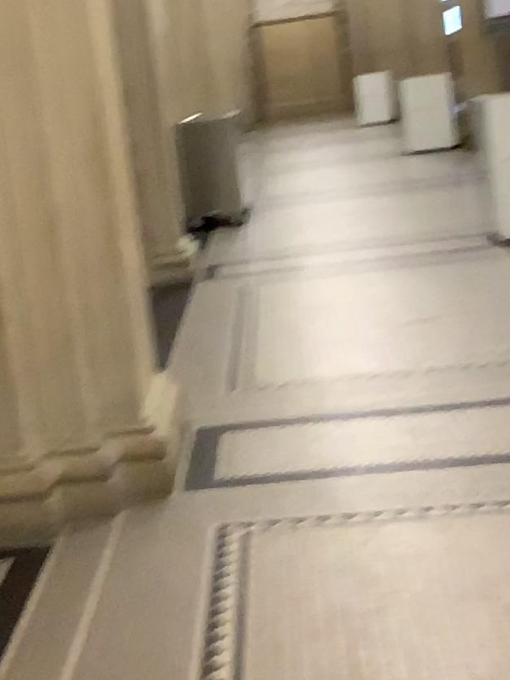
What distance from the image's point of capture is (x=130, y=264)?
4798 millimetres

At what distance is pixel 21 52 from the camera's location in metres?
4.27

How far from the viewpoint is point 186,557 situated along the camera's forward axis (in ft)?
13.2

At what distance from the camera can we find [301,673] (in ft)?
10.5

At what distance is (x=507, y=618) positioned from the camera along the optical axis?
3.40 m

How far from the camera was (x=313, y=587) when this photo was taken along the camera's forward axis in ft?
12.1

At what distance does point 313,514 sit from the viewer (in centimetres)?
429
